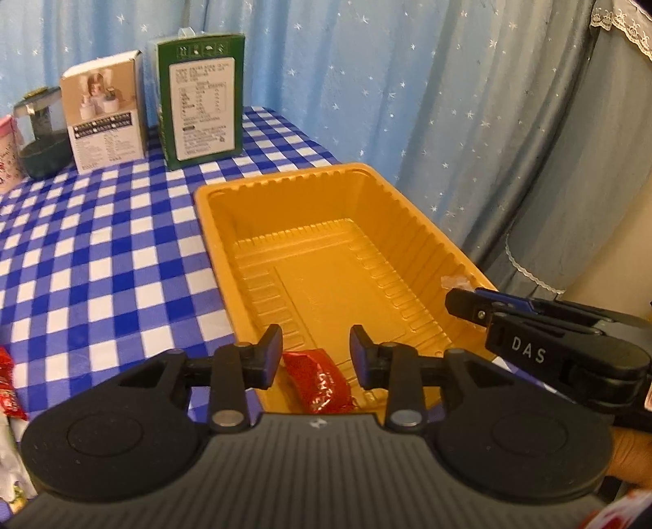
Find the distance between the surface at (435, 430) and the camera.
(1) 2.9 cm
(2) 5.5 cm
Answer: (2) 5.5 cm
Which is the closer of the two, the surface at (467, 169) or the surface at (137, 206)?
(1) the surface at (137, 206)
(2) the surface at (467, 169)
Answer: (1) the surface at (137, 206)
Depth check: which is nearer the camera, the surface at (196, 58) or the surface at (334, 90)?
(1) the surface at (196, 58)
(2) the surface at (334, 90)
Answer: (1) the surface at (196, 58)
the depth at the surface at (366, 466)?
(1) 4.6 cm
(2) 9.0 cm
Answer: (1) 4.6 cm
What's the as-the-crow-flies distance from the surface at (137, 206) to the surface at (435, 430)?
(1) 88.5 cm
(2) 40.7 cm
Answer: (2) 40.7 cm
How far is the surface at (467, 169) to the surface at (138, 42)?
(1) 50.8 cm
(2) 206.5 cm
(3) 102.4 cm
Answer: (3) 102.4 cm
